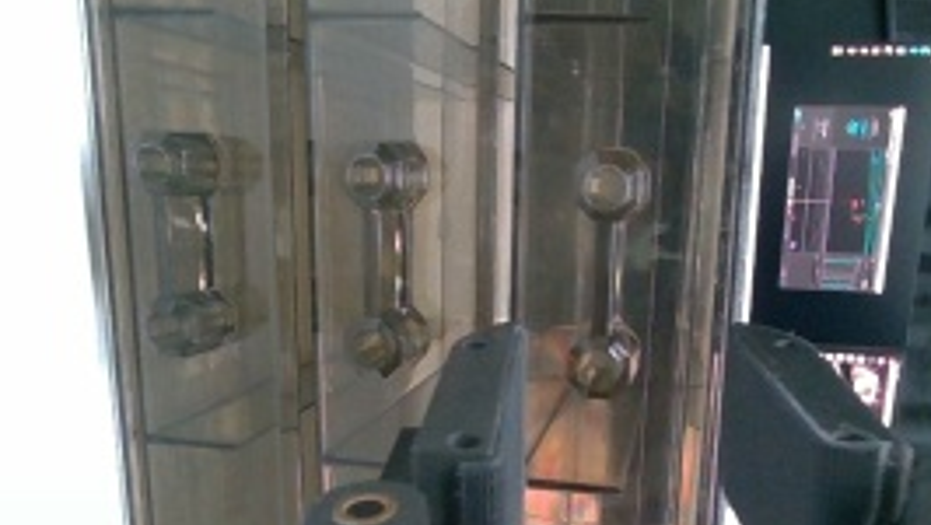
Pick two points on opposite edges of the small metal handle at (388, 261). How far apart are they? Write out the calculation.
Real size ≈ 2.9 cm
Endpoints: (388, 141), (388, 372)
Size in the image = 372 − 141 = 231 px
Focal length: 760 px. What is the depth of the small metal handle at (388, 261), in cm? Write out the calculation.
Distance = focal length × real size ÷ size in the image = 760 × 2.9 ÷ 231 = 9.5 cm
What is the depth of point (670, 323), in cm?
9.4
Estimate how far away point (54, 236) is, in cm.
10.8
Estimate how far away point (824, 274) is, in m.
1.647
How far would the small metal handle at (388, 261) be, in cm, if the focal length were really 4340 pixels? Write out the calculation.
Distance = focal length × real size ÷ size in the image = 4340 × 2.9 ÷ 231 = 54.5 cm
